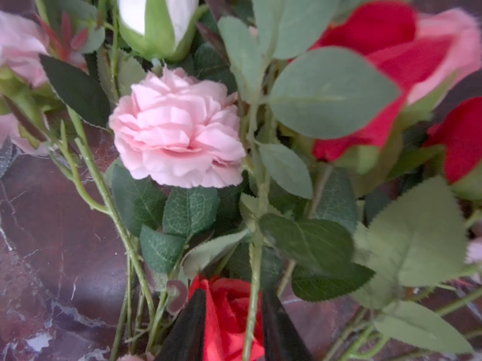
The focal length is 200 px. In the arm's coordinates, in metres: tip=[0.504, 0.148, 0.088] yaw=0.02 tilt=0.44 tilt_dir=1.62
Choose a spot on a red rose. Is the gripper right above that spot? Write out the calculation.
Red rose: at (228, 312)
Where the gripper would land: (230, 251)
Error right in the image ≈ -0.001 m
Error up in the image ≈ -0.028 m
Image right, in the arm's axes = (cos(yaw), sin(yaw)) = (cos(0.02), sin(0.02)) = (1.000, 0.020)
Image up, in the arm's axes = (-sin(yaw), cos(yaw)) = (-0.020, 1.000)
Move = error right · image right + error up · image up = -0.001 · (1.000, 0.020) + (-0.028) · (-0.020, 1.000) = (0.000, -0.028) m
New position = tip + move = (0.504, 0.148) + (0.000, -0.028) = (0.504, 0.120) m
Length of the move = √(0.000² + (-0.028)²) = 0.028 m
Lined up (within 0.02 m)? 0.028 ≥ 0.02, so no
